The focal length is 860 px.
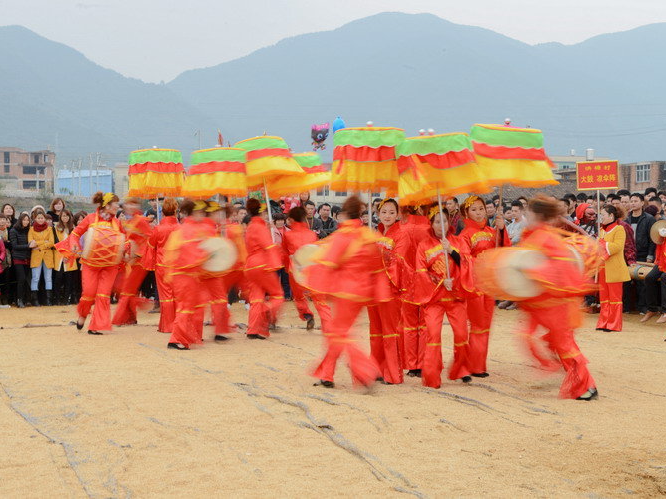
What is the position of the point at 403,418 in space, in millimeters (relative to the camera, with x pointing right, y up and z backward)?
(515, -1230, -6266)

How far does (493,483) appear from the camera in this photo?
4895 millimetres

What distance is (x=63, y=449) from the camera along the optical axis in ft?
18.3

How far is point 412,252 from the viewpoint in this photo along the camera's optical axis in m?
7.70

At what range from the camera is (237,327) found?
1162 cm

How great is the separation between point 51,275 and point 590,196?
10.5 metres

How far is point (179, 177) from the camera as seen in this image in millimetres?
12366

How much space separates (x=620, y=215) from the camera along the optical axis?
11.8m

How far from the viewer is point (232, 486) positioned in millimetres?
4836

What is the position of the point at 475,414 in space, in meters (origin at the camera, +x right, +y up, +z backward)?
(1.07, -1.24, -6.45)

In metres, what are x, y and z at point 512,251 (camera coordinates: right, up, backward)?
(1.40, -0.02, -6.71)

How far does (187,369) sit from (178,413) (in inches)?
73.6

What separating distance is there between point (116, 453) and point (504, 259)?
10.5 feet

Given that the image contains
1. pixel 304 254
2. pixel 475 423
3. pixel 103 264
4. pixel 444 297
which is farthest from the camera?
pixel 103 264

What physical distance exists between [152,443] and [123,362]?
322 cm

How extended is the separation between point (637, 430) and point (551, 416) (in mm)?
629

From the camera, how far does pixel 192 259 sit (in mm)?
9280

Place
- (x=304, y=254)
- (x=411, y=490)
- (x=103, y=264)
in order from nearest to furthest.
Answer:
(x=411, y=490) → (x=304, y=254) → (x=103, y=264)

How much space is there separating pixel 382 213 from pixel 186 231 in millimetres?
2599

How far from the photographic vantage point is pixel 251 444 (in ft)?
18.5

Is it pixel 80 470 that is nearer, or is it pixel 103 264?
pixel 80 470
